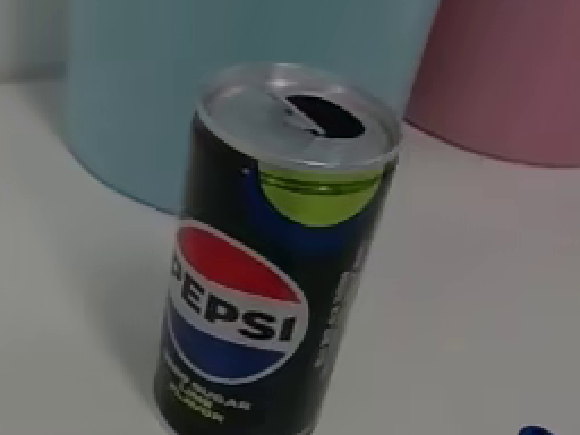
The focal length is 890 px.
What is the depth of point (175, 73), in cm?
32.9
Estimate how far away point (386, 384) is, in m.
0.294
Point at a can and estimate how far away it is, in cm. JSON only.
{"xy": [284, 198], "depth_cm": 20.8}
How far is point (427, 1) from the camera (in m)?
0.335
